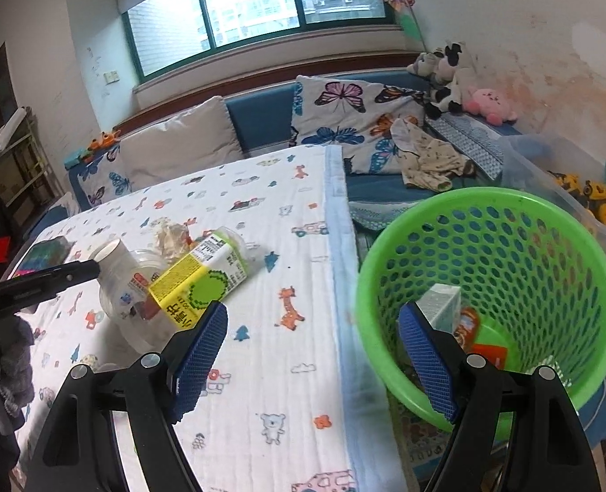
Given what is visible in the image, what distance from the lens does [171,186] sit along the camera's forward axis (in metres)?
0.565

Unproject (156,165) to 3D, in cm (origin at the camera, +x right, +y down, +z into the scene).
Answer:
(-68.2, -36.4, 109.9)

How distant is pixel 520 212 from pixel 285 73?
4.631 ft

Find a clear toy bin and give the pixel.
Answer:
(576,187)

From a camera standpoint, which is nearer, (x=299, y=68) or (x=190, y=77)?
(x=299, y=68)

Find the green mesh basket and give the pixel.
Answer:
(492, 293)

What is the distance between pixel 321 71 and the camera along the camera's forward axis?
1.263m

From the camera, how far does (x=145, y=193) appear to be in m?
0.578

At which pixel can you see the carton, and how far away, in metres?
[200, 284], 0.251 metres

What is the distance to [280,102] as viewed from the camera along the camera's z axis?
110.9 cm

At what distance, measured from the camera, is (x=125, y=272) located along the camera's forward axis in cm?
22.4

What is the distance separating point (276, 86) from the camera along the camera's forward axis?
3.774ft

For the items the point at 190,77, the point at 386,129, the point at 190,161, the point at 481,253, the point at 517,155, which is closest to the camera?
the point at 481,253

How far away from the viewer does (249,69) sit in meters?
1.561

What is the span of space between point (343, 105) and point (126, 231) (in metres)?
0.945

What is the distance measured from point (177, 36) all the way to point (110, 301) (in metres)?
2.200

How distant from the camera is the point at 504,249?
0.935 feet

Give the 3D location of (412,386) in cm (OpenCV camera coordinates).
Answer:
(7.3, 9.6, 15.8)

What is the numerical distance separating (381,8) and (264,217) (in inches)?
80.69

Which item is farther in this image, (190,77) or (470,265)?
(190,77)
